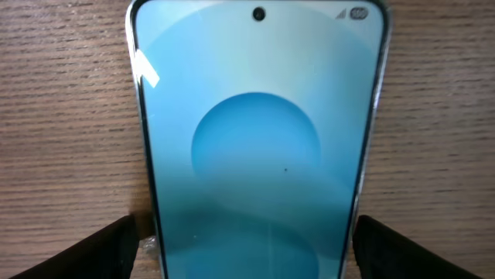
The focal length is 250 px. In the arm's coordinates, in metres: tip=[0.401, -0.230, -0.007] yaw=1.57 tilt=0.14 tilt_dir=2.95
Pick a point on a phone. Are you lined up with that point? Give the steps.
Phone: pixel (258, 70)
Spot straight below the gripper: (245, 229)
Gap right in the picture ≈ 0.003 m
Gap up in the picture ≈ 0.058 m
Picture right, in the arm's axes = (cos(yaw), sin(yaw)) = (cos(1.57), sin(1.57)) = (0.001, 1.000)
Picture up, in the arm's axes = (-sin(yaw), cos(yaw)) = (-1.000, 0.001)
Move = gap right × picture right + gap up × picture up = 0.003 × (0.001, 1.000) + 0.058 × (-1.000, 0.001) = (-0.058, 0.003) m
Target = tip + move = (0.401, -0.230) + (-0.058, 0.003) = (0.343, -0.227) m
Distance to move = √((-0.058)² + 0.003²) = 0.058 m
Lined up (within 0.02 m)? 0.058 ≥ 0.02, so no
